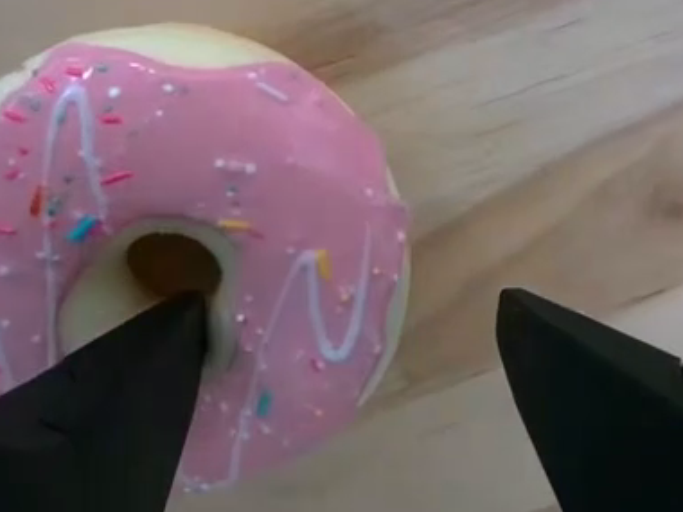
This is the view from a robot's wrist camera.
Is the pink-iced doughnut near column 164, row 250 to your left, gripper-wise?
yes
